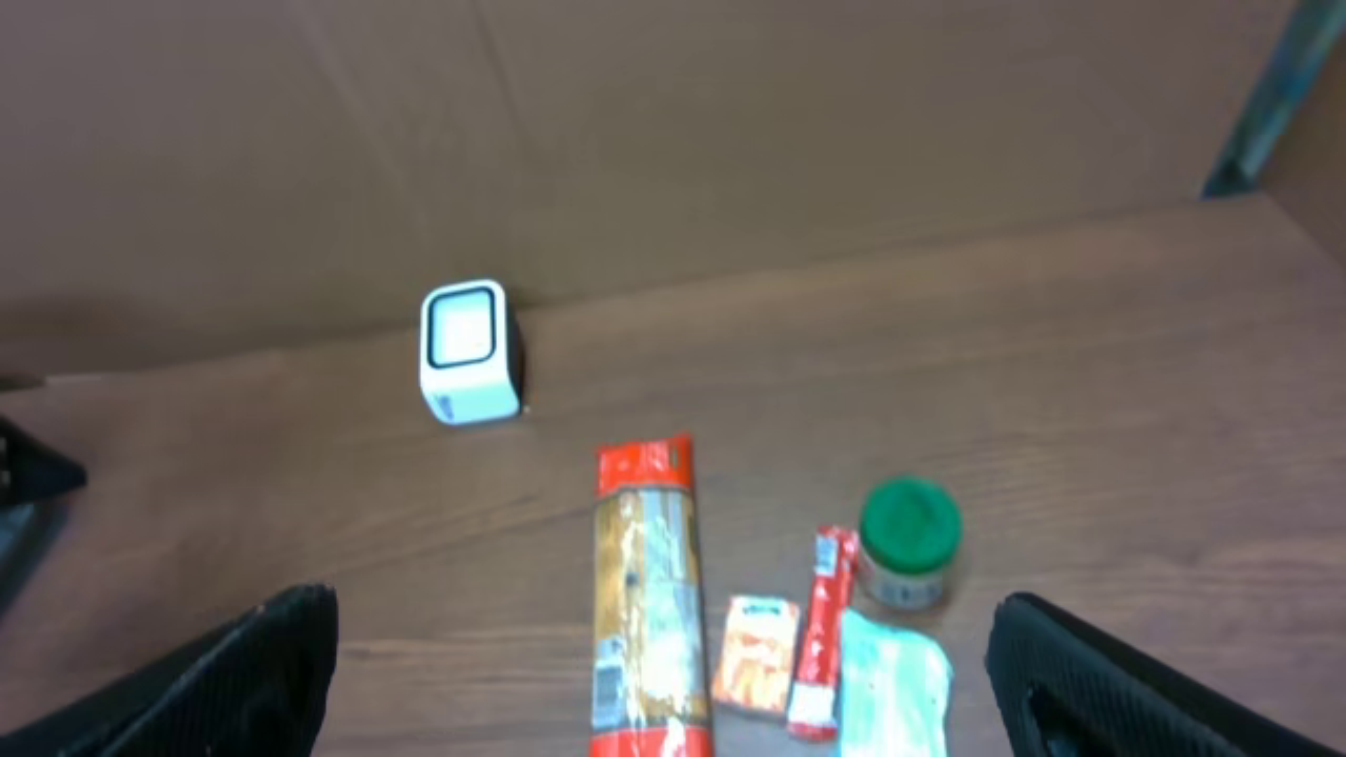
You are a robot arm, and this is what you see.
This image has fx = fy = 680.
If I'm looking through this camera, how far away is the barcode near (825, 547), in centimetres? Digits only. 53.8
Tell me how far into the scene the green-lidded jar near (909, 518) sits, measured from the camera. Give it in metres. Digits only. 0.462
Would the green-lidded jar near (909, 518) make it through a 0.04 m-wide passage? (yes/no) no
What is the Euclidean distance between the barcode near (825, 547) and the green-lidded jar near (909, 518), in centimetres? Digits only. 9.4
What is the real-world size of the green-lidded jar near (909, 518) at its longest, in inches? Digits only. 3.7
